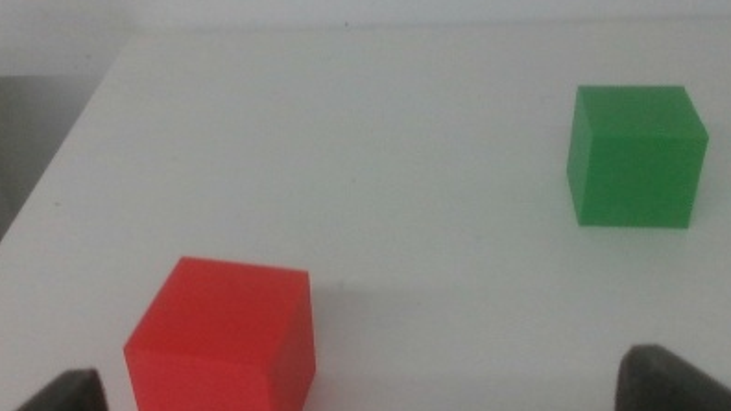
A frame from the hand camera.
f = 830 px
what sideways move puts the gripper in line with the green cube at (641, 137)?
13 centimetres right
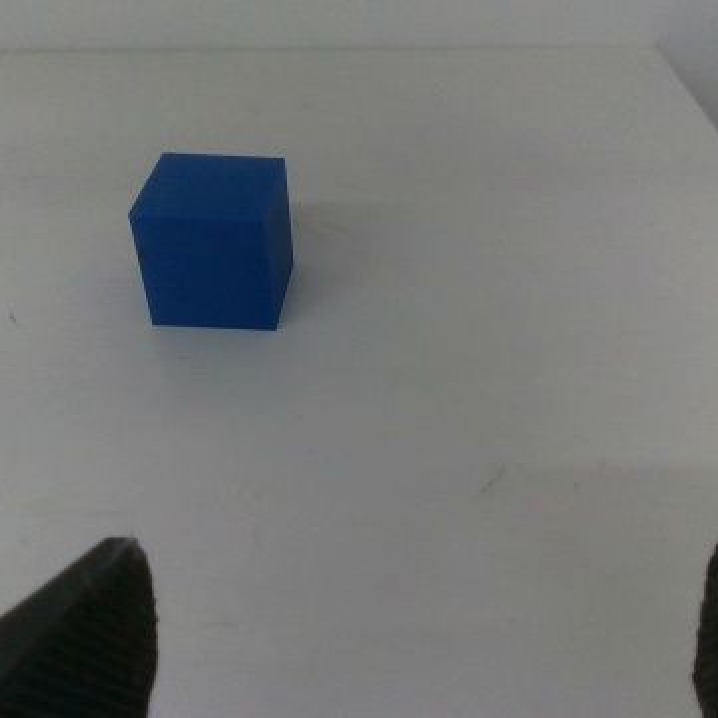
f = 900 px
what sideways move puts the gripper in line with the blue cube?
7 centimetres left
